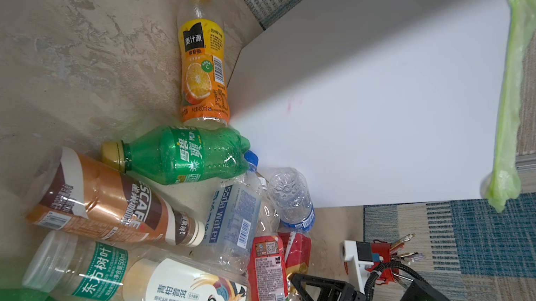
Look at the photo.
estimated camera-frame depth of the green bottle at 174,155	9 in.
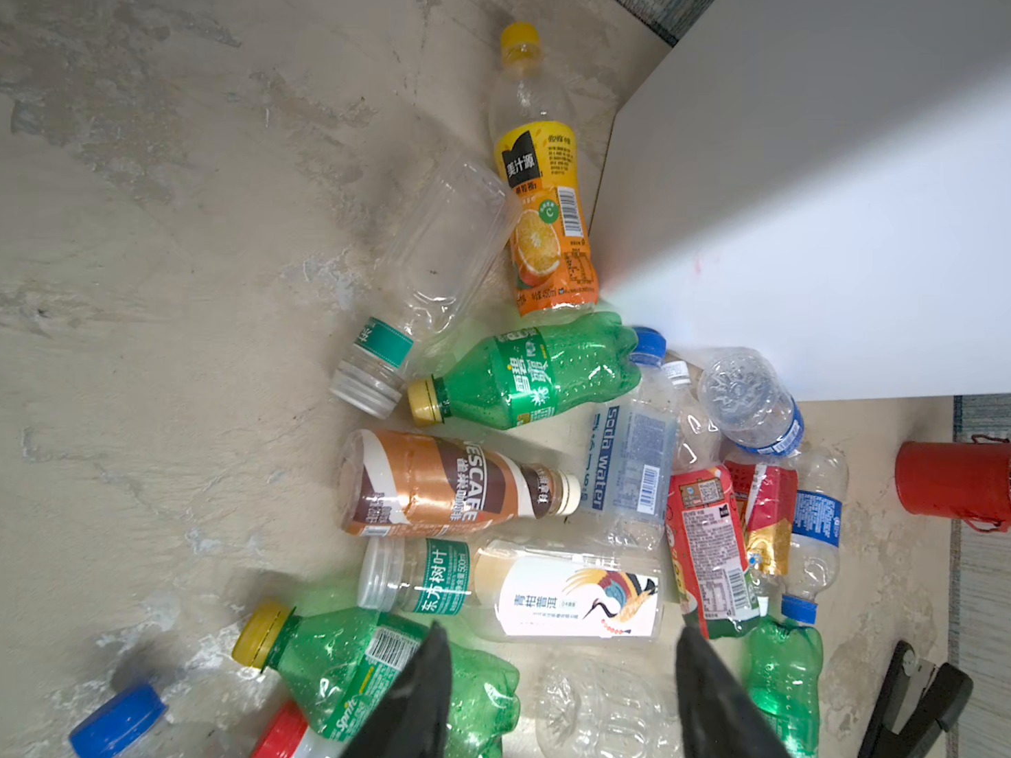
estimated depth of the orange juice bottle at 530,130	13 in.
